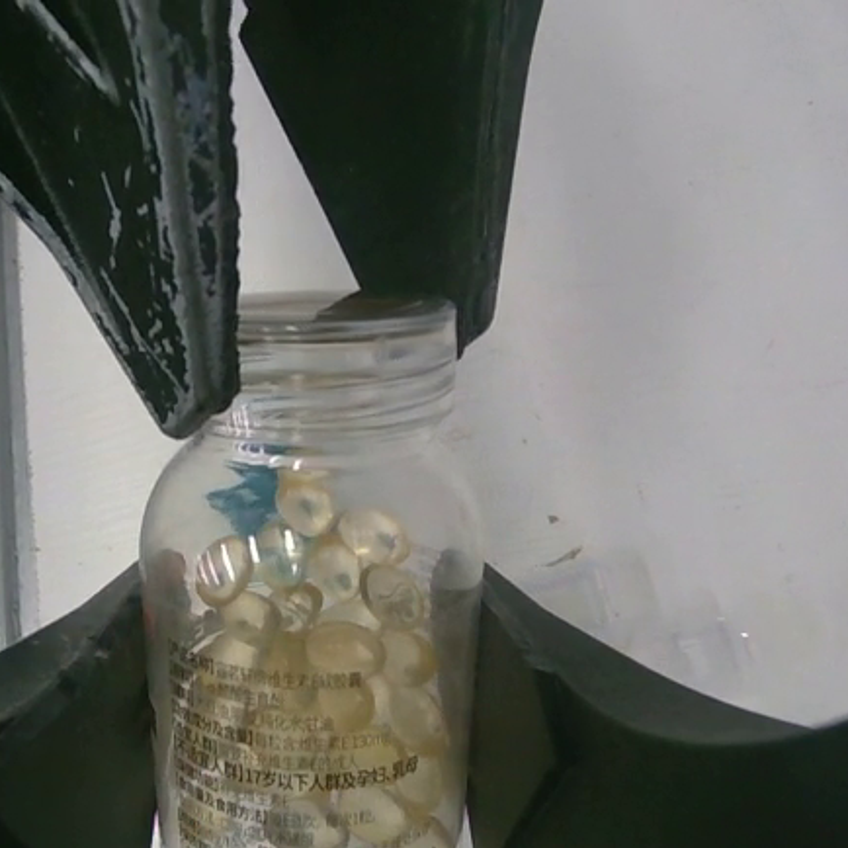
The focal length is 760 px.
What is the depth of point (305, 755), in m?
0.100
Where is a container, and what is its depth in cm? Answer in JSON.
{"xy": [311, 555], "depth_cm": 9.8}
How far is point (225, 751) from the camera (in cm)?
10.2
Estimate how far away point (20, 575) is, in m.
0.353
